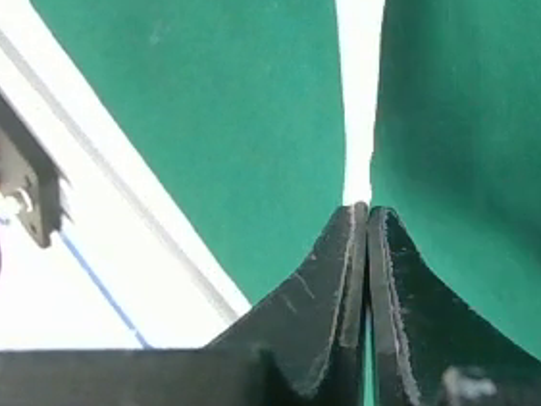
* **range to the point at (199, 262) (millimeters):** 285
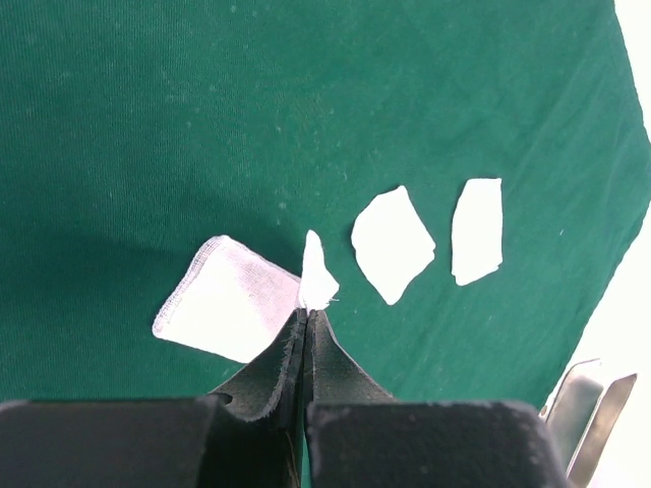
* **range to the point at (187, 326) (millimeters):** 172
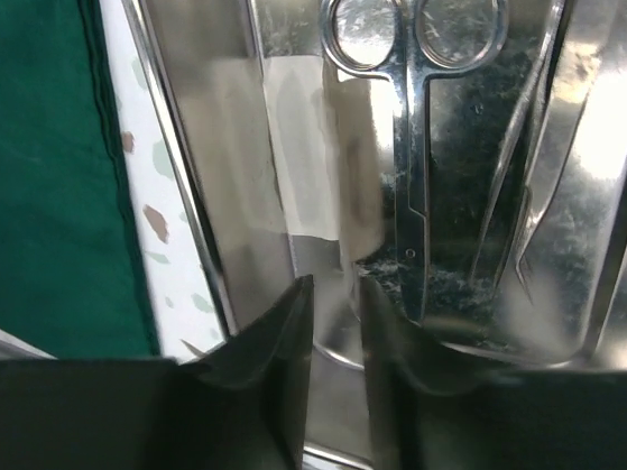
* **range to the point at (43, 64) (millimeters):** 193
